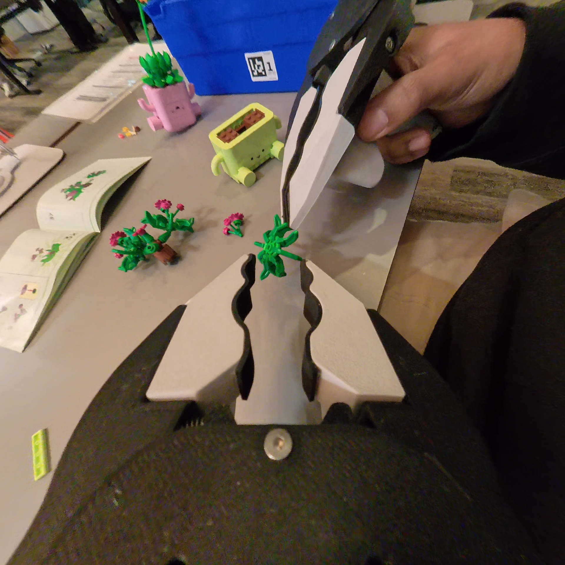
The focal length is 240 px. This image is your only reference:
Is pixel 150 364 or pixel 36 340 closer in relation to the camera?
pixel 150 364

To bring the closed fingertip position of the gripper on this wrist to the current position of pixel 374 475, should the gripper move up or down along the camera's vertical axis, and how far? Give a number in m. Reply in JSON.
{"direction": "down", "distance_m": 0.052}

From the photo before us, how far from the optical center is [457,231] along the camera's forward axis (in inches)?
9.04

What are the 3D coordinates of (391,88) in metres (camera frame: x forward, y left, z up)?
(0.135, -0.062, 0.111)

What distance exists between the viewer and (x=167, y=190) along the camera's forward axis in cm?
28.5

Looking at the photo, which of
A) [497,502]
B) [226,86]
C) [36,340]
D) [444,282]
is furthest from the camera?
[226,86]

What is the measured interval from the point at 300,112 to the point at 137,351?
0.18m

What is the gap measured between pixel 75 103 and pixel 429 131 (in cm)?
67.7

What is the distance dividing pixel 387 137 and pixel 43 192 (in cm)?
46.7

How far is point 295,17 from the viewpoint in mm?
250

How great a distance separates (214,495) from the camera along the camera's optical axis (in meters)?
0.04

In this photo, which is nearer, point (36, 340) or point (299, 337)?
point (299, 337)

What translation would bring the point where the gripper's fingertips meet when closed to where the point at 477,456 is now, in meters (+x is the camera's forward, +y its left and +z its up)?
(-0.101, -0.043, -0.053)

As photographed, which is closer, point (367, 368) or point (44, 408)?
point (367, 368)

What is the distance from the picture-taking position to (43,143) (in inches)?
17.06

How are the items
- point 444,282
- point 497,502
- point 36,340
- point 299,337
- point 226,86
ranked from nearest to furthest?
point 497,502
point 299,337
point 444,282
point 36,340
point 226,86

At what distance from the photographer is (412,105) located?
13.7 cm

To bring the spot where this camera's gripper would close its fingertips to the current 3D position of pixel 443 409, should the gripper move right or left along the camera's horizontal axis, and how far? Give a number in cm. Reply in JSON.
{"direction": "right", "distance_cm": 4.1}

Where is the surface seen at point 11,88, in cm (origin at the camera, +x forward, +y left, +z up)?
(309.5, 353.3, 253.0)

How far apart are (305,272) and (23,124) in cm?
401.7

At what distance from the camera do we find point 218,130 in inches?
9.30

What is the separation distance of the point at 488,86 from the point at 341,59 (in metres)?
0.09

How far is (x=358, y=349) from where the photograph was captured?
0.08 m

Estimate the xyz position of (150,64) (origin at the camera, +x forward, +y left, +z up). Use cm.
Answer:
(27.8, 15.5, 25.5)

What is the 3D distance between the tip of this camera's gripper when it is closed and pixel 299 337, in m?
0.06

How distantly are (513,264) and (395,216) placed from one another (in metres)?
0.09

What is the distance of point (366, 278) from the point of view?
17.9cm
